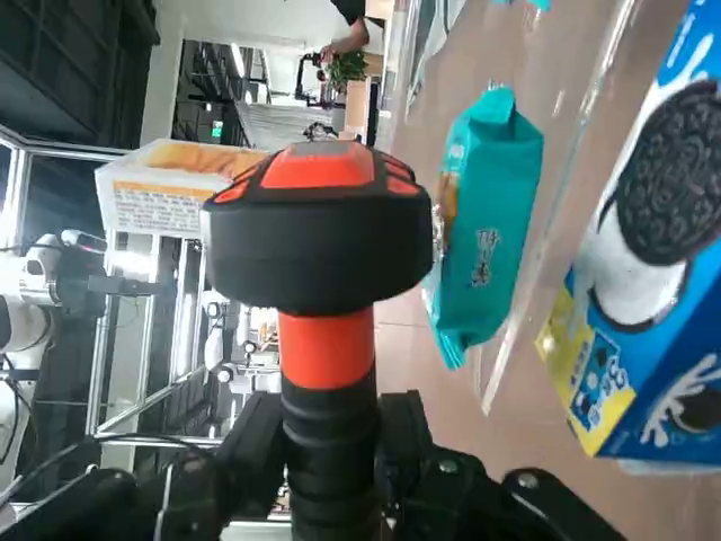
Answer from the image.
[request] Ignore everything else; how wide is the teal packet near (487,221)?
[reply] approximately 3.7cm
[request] how long the teal packet near (487,221) is?
[reply] approximately 12.1cm
[request] I'm trying to tell which is farther from the camera, the teal packet near (487,221) or the barcode scanner near (329,237).
[reply] the teal packet
